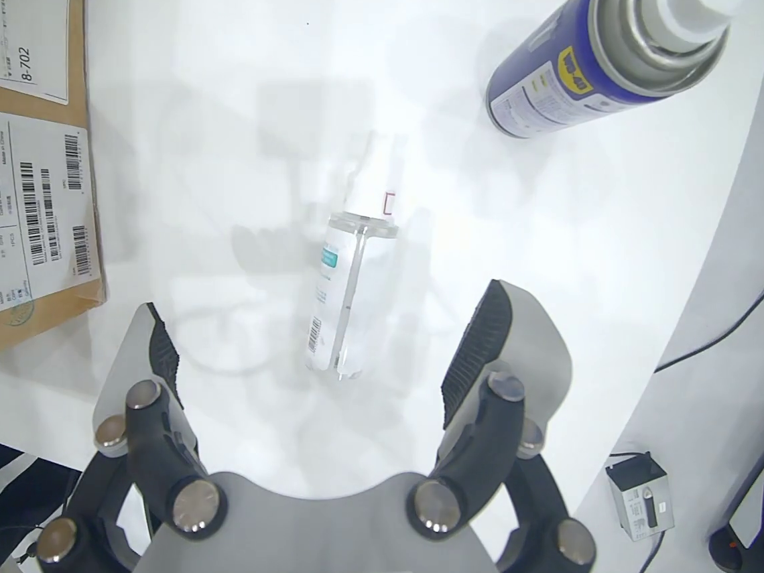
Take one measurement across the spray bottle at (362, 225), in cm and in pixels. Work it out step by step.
True size ≈ 14.8 cm
Opposite edges: (338, 378), (377, 133)
Apparent size = √((377 − 338)² + (378 − 133)²) = 248 px
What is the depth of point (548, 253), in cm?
19.5
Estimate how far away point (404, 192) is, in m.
0.198
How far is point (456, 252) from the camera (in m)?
0.203
